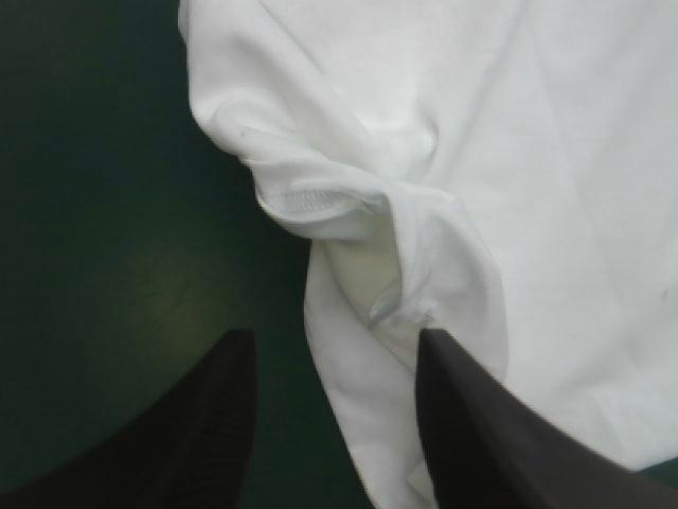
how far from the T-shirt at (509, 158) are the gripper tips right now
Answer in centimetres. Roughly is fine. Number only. 11
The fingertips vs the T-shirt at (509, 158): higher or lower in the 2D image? lower
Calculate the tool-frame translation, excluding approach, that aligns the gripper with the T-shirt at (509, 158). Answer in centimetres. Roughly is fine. right 6, then up 3
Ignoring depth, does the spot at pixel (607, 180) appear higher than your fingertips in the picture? yes
